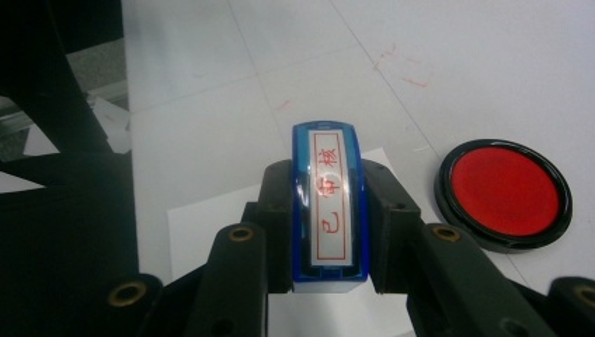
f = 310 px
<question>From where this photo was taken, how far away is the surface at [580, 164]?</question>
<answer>around 190mm</answer>
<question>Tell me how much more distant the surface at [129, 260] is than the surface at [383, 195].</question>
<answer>around 107mm</answer>
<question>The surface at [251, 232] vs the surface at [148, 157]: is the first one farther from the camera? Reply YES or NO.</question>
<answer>NO</answer>
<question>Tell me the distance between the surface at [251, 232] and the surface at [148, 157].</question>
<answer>around 180mm</answer>
